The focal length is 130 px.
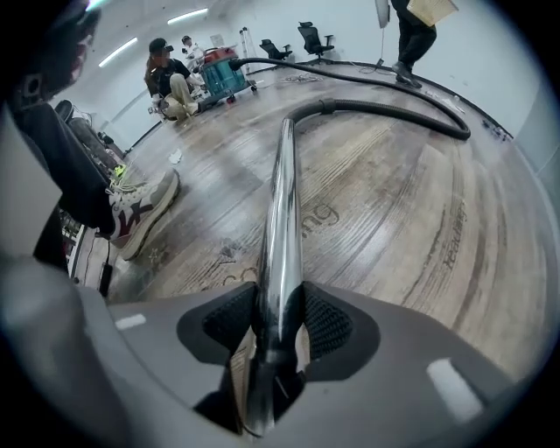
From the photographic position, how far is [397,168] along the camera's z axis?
20.3 cm

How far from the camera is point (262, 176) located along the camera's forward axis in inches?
10.63

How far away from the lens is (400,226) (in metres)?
0.159

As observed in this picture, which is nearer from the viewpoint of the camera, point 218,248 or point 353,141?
point 218,248

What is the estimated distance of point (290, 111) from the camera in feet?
1.364

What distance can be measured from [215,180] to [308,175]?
22.0 cm

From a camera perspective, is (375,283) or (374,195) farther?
(374,195)

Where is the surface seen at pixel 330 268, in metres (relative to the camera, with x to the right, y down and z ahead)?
(0.067, 0.060, 0.164)

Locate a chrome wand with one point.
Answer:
[283, 220]

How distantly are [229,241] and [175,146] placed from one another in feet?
2.433

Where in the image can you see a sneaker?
(140,213)

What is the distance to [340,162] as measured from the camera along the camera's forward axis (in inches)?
9.52

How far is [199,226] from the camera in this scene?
247 mm

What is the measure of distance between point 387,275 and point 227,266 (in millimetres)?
229

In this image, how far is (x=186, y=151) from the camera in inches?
17.99

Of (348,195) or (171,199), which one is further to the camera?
(171,199)

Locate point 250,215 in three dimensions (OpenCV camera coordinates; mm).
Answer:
(-51, -12, 231)

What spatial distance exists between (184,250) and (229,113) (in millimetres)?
738

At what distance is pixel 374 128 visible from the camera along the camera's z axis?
0.278 meters
